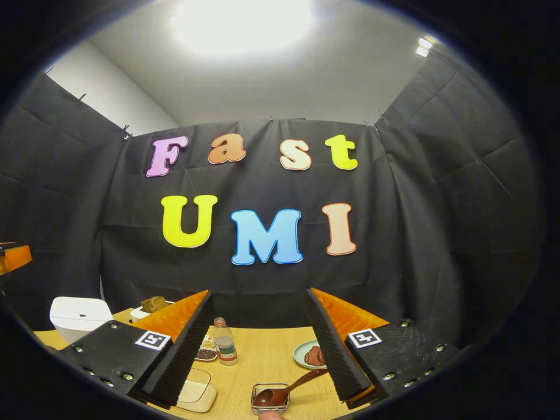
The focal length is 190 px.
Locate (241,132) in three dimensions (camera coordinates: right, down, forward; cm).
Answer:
(-23.1, -56.7, 109.0)

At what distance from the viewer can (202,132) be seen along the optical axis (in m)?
1.068

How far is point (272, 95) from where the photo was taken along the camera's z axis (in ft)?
6.872

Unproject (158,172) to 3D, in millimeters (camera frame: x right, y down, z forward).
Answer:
(-725, -261, 942)

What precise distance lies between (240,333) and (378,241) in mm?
815

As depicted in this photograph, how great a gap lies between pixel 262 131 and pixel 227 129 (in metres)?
0.229

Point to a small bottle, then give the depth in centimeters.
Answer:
(224, 343), 37.0 centimeters

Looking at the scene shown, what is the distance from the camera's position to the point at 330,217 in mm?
929

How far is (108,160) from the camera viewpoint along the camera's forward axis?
868mm

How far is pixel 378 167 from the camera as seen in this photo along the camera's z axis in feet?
3.234

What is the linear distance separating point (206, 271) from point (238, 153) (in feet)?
2.493

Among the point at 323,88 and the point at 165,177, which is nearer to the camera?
the point at 165,177

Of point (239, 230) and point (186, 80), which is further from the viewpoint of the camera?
point (186, 80)

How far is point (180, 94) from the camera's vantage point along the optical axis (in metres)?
1.927

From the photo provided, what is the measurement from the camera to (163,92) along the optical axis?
5.893 feet

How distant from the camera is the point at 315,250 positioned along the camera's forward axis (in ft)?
2.887

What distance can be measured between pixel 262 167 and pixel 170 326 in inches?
39.28

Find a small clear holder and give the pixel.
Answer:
[269,399]

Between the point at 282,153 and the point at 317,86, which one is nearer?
the point at 282,153
